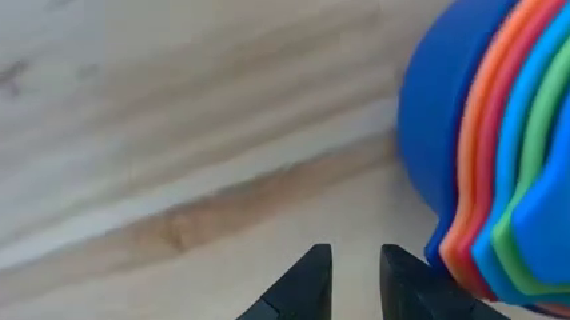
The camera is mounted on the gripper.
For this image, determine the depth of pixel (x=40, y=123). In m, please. 0.130 metres
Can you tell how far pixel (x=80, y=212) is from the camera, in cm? 13.7 centimetres
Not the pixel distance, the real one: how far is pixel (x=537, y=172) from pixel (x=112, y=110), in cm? 11.2 centimetres
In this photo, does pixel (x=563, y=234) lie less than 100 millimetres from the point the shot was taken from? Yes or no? yes
